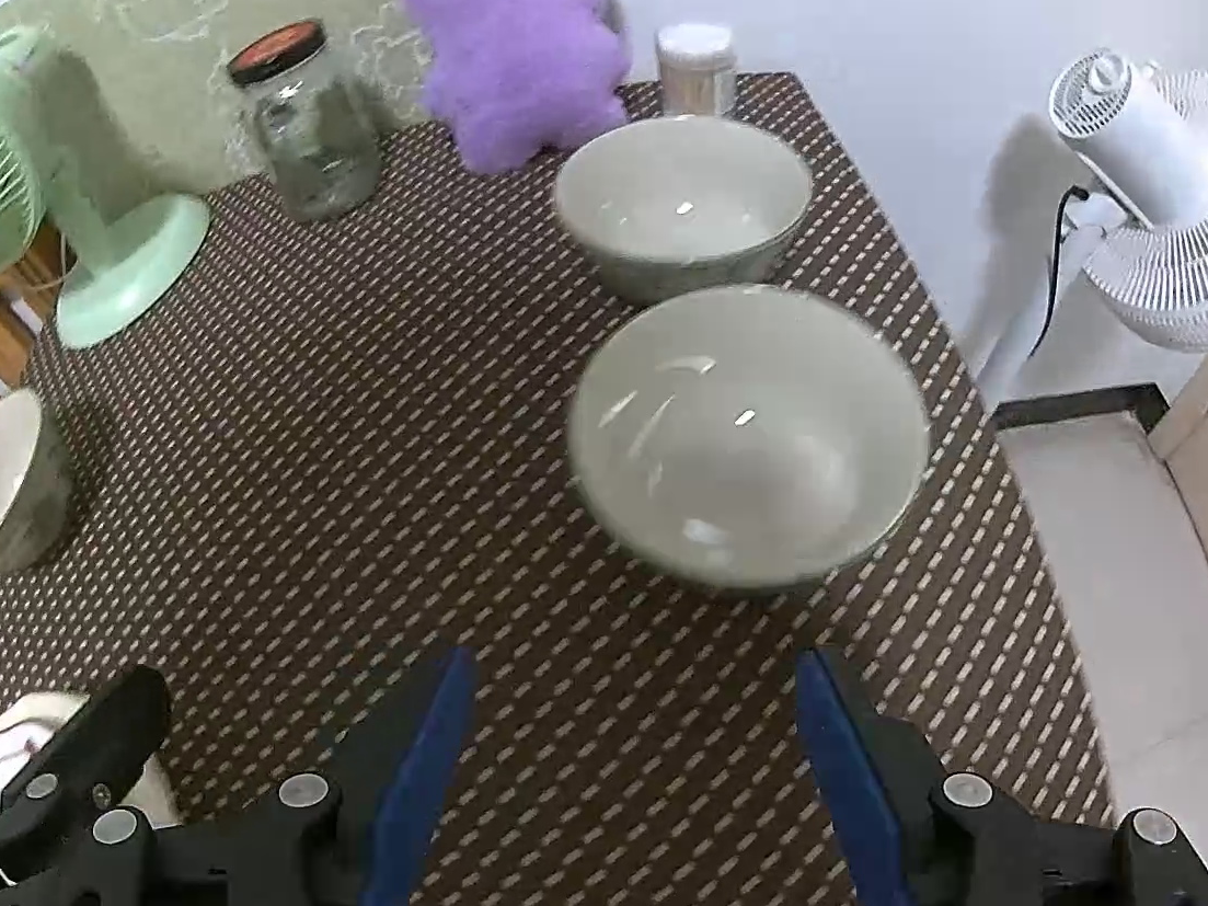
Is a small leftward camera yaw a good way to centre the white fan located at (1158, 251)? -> no
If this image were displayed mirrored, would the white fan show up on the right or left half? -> left
